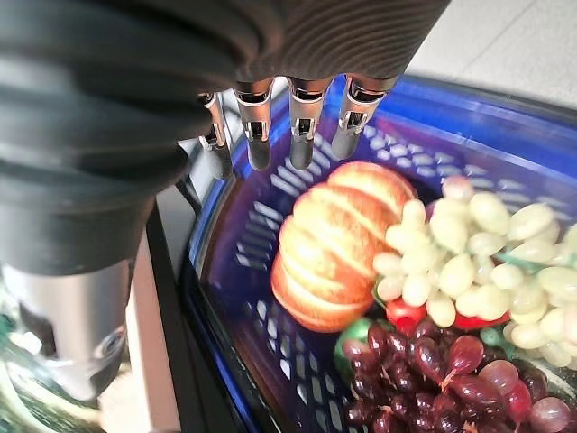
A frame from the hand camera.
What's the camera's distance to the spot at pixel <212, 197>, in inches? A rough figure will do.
Somewhere near 13 inches.
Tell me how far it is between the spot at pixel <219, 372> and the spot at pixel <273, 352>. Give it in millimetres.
About 81 millimetres apart.
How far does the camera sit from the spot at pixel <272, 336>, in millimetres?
347 millimetres, roughly.
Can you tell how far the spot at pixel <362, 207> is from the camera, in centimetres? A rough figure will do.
It's about 29 centimetres away.
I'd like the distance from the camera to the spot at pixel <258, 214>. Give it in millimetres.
I'd say 385 millimetres.
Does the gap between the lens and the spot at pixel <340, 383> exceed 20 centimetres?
yes
